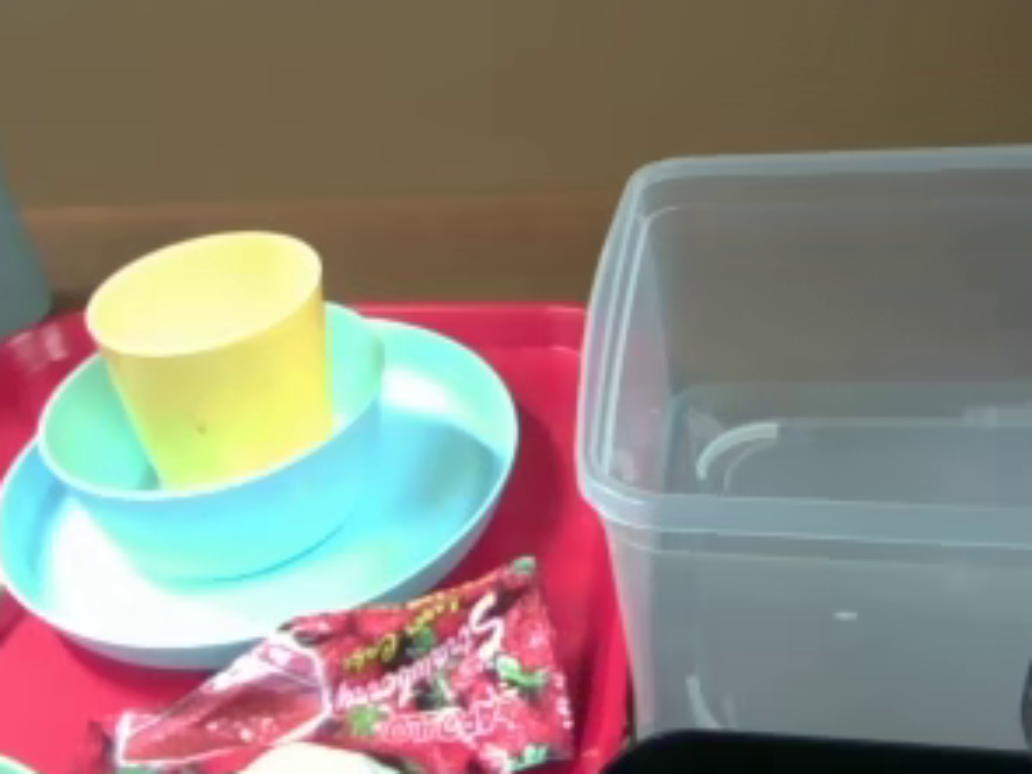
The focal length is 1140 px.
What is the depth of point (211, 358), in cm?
33.2
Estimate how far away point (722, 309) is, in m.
0.403
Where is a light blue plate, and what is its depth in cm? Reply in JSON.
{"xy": [155, 621], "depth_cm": 34.7}
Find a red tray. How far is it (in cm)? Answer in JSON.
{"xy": [40, 688], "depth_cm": 34.0}
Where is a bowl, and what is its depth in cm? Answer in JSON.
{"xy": [208, 530], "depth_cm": 34.6}
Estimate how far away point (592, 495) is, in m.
0.239
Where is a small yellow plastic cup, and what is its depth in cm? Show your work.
Pixel: (208, 306)
Opposite edges: (121, 390), (323, 322)
Span in the image = sqrt((323 - 121)^2 + (390 - 322)^2) = 213 px
Real span ≈ 6.4 cm
Depth = focal length * real span / span in the image = 1140 * 6.4 / 213 = 34.3 cm
